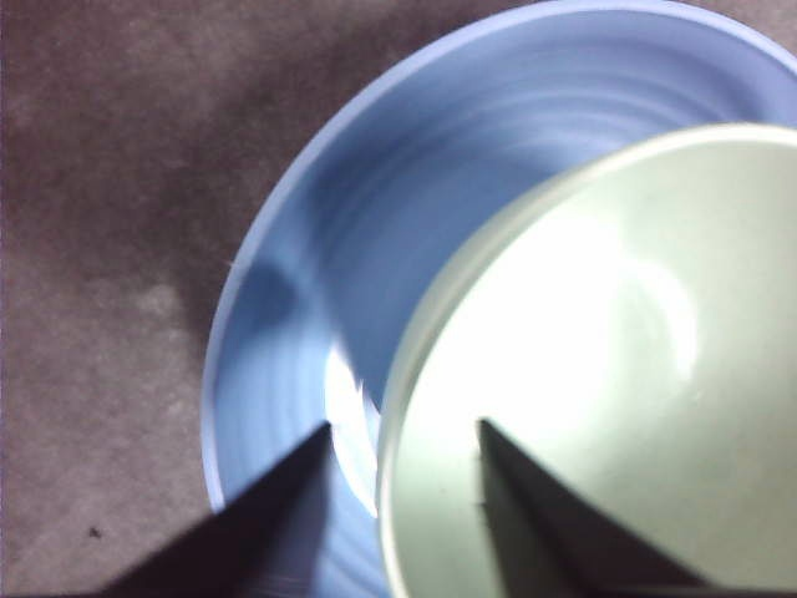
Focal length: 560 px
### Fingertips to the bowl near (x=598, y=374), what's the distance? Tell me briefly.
Distance from the fingertips to the bowl near (x=598, y=374): 70 millimeters.

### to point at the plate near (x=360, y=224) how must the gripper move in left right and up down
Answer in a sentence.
Aiming the tool tip at the plate near (x=360, y=224) without moving forward requires 13 millimeters left and 38 millimeters up.

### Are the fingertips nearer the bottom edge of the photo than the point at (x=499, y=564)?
No.

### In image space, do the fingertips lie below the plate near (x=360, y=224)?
Yes.

